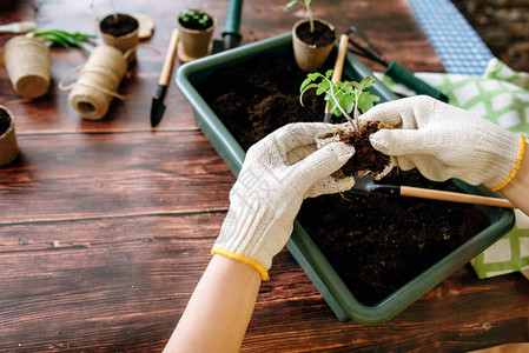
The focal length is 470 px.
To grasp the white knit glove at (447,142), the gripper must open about 88 mm.
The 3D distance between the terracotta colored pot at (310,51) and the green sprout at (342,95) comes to 147 mm.
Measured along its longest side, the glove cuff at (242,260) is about 65 mm.
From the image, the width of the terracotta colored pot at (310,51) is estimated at 76 mm.
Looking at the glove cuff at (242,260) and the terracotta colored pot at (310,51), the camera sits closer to the glove cuff.
